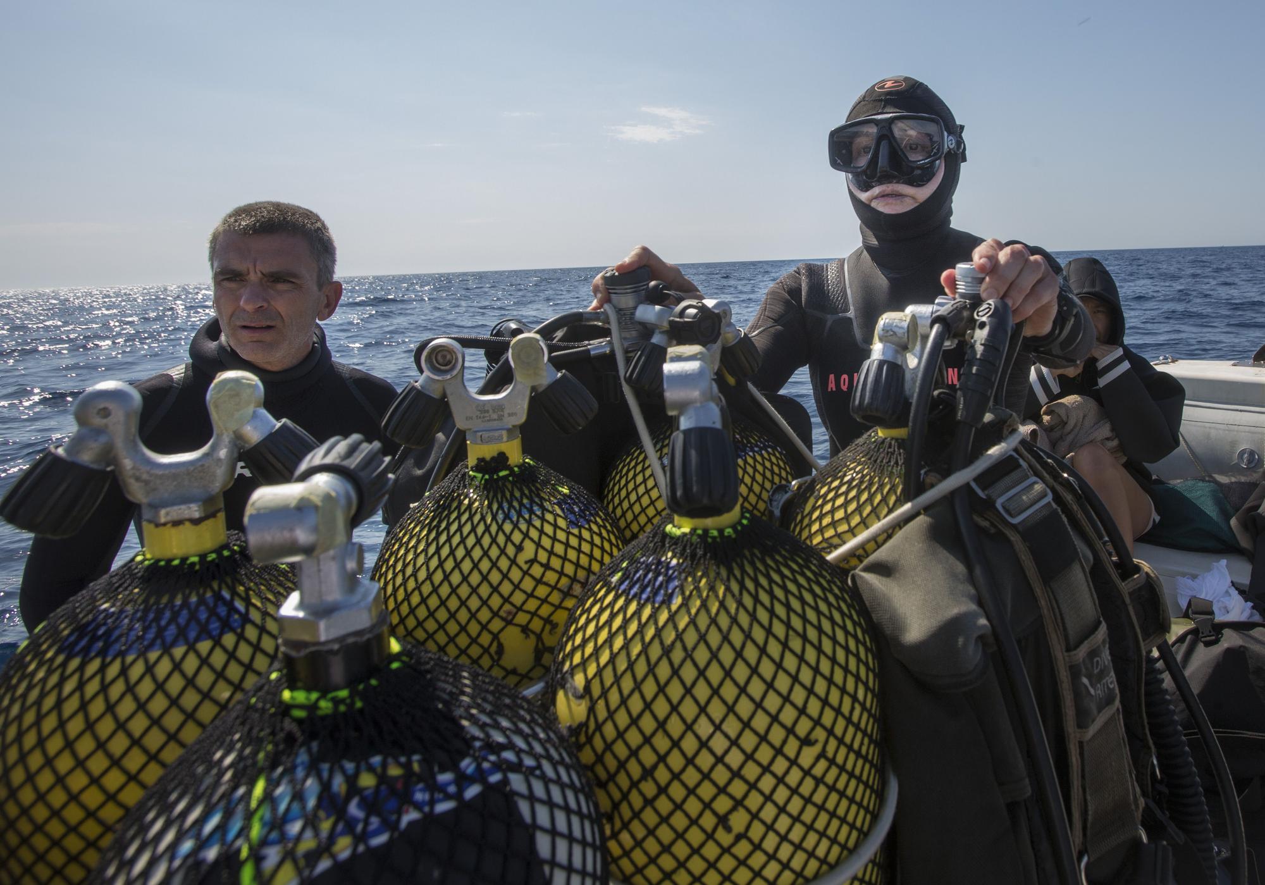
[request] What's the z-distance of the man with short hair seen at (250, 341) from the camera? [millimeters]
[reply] It's about 1618 millimeters away.
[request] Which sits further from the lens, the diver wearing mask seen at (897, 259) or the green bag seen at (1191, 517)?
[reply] My answer is the green bag.
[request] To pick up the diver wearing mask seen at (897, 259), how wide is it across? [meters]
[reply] Maybe 0.450 meters.
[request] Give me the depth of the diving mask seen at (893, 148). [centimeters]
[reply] It's roughly 164.5 centimeters from the lens.
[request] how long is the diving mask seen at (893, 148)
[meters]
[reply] I make the diving mask seen at (893, 148) about 0.213 meters.
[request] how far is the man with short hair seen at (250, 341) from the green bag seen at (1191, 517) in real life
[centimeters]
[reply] Roughly 182.7 centimeters in a straight line.
